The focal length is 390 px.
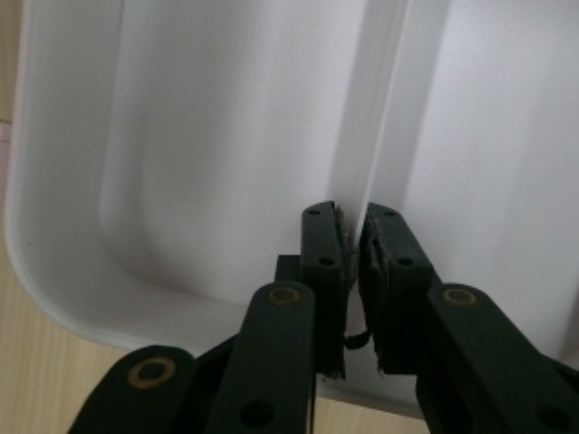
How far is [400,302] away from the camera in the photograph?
7.8 cm

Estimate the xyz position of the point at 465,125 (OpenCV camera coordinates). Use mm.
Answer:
(74, -38, 158)

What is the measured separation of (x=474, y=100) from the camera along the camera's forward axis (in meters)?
0.156

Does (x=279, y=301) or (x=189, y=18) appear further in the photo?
(x=189, y=18)

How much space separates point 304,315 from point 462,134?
0.412 feet

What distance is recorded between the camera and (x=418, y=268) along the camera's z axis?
0.254 ft

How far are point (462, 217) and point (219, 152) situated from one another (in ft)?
0.355

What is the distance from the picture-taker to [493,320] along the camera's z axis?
64mm

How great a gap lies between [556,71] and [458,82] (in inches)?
1.56

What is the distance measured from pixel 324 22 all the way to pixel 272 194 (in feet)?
0.242

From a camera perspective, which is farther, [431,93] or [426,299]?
[431,93]

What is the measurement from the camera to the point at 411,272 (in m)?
0.077

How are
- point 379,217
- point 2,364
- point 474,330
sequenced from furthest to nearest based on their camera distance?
point 2,364 > point 379,217 > point 474,330

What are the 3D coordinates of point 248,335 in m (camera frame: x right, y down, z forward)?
(-0.006, 0.019, 0.063)

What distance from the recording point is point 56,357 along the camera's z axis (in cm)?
25.1

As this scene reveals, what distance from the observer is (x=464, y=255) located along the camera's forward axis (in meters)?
0.166

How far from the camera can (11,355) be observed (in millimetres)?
255

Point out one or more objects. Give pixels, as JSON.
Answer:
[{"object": "divider", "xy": [377, 109]}]
